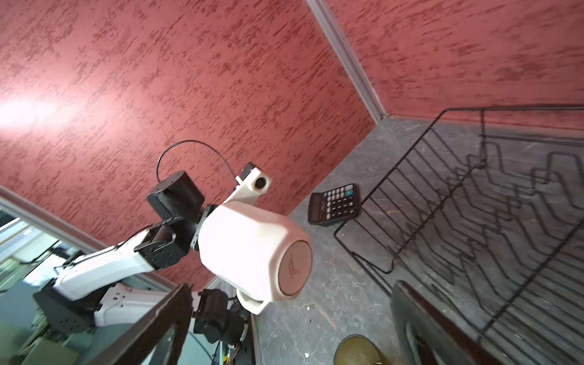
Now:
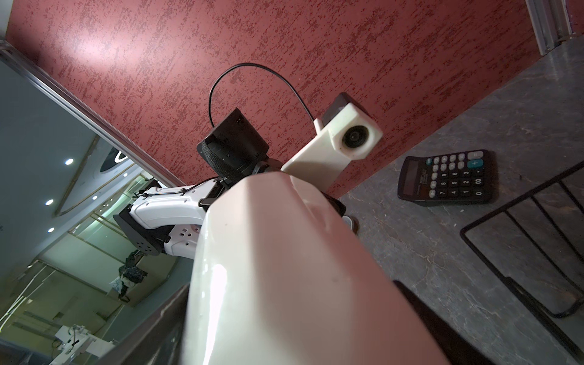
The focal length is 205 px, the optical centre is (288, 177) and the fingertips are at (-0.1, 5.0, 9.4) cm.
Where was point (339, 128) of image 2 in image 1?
[250, 180]
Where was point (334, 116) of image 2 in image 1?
[247, 174]
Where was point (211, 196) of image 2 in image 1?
[145, 240]
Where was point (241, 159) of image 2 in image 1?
[186, 205]
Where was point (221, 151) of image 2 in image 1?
[173, 198]
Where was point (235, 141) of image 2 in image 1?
[182, 192]
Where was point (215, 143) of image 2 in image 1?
[169, 192]
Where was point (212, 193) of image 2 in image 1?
[146, 238]
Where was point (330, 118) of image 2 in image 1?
[245, 175]
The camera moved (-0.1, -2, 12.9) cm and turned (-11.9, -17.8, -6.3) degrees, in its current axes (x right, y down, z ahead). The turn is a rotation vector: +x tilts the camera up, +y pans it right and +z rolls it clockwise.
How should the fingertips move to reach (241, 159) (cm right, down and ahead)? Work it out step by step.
Same point in image 1: (186, 205)
Lens distortion: small
Corrected for the turn = (186, 205) rotated by (11.9, 17.8, 6.3) degrees = (257, 154)
Shift in x = 257 - 241 = 16 px
Pixels from centre = 257 - 288 = -31 px
Depth = (focal length × move right - pixels from centre × move ahead) / shift = (205 × (-0.1) - (-31) × 12.9) / 16 = (-20.5 - (-399.9)) / 16 = 379.4 / 16 = 23.7 cm
Right of the camera ≈ -5.5 cm
Down from the camera ≈ -1.9 cm
From the fingertips = (right, down, depth) - fingertips = (-5.5, -1.9, 23.7) - (-0.1, 5.0, 9.4) = (-5.4, -6.9, 14.3) cm
Would the fingertips close on that exact spot? no
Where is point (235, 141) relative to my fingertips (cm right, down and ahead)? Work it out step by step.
Same point in image 1: (182, 192)
Lens distortion: small
Corrected for the turn = (182, 192) rotated by (11.9, 17.8, 6.3) degrees = (254, 142)
Shift in x = 254 - 235 = 19 px
Pixels from centre = 254 - 288 = -34 px
Depth = (focal length × move right - pixels from centre × move ahead) / shift = (205 × (-0.1) - (-34) × 12.9) / 19 = (-20.5 - (-438.6)) / 19 = 418.1 / 19 = 22.0 cm
Right of the camera ≈ -5.7 cm
Down from the camera ≈ -3.6 cm
From the fingertips = (right, down, depth) - fingertips = (-5.7, -3.6, 22.0) - (-0.1, 5.0, 9.4) = (-5.6, -8.6, 12.6) cm
Would the fingertips close on that exact spot? no
